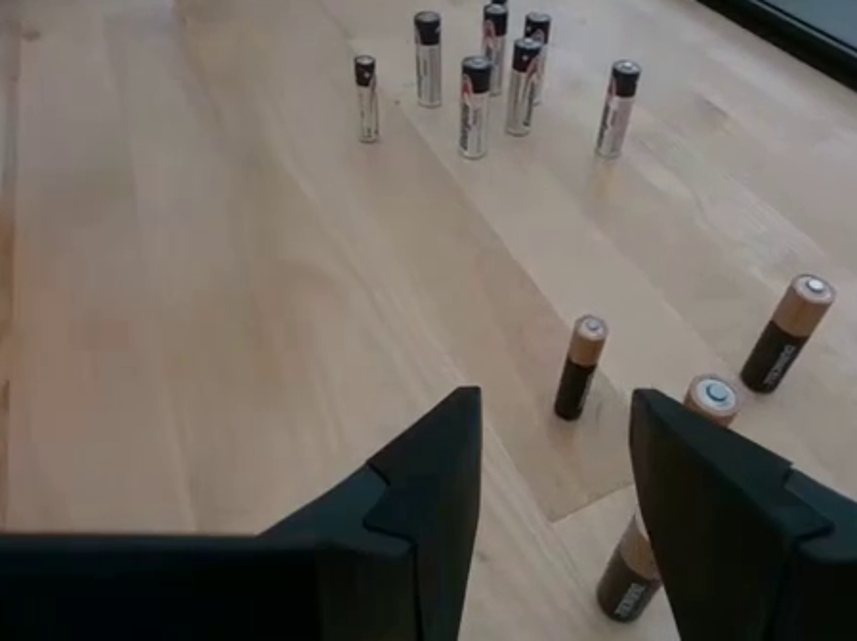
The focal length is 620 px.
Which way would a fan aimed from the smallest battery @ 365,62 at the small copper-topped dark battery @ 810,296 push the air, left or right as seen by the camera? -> Right.
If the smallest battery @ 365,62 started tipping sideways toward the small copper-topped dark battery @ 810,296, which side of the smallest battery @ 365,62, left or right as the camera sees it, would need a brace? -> Right.
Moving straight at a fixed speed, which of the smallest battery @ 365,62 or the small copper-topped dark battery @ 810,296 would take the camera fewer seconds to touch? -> The small copper-topped dark battery.
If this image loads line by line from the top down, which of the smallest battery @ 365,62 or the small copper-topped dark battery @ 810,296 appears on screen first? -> The smallest battery.
